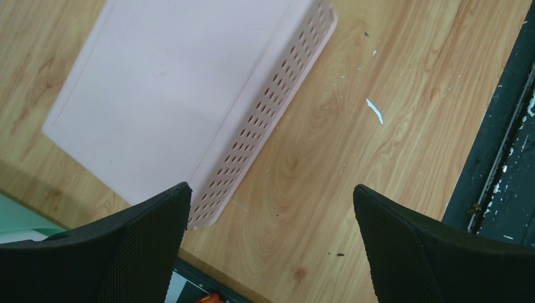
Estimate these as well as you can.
Teleop check — nudging the hand 3 inches forward, would it still be short of the mint-green bin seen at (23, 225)?
Nope
Looking at the image, how far left or right of the fingertips is the mint-green bin (inches)? A rough figure will do. Use signs: + is right.
-11
